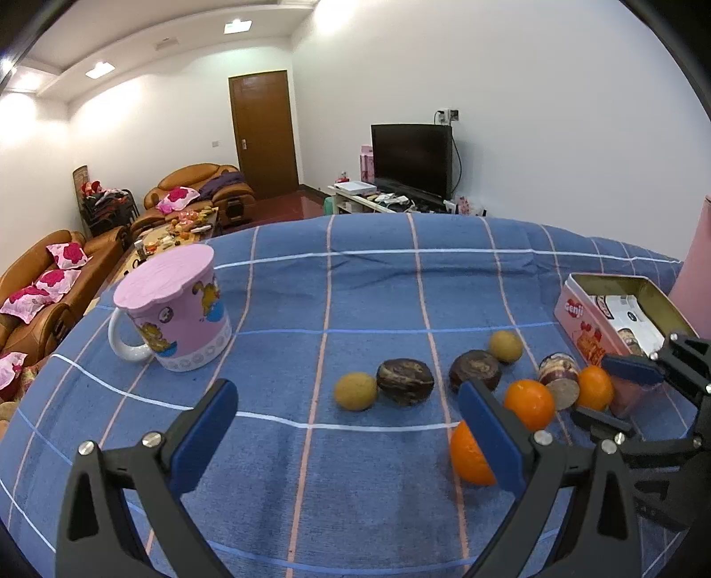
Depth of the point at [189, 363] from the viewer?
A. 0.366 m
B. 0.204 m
B. 0.204 m
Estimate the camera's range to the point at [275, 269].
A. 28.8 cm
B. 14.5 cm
A. 28.8 cm
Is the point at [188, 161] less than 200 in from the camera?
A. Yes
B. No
A. Yes
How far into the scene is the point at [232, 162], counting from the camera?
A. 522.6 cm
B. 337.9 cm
B. 337.9 cm
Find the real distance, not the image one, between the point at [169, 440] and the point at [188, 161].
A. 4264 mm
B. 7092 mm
A. 4264 mm
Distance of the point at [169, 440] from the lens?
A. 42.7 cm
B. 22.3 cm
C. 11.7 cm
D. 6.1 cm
D. 6.1 cm
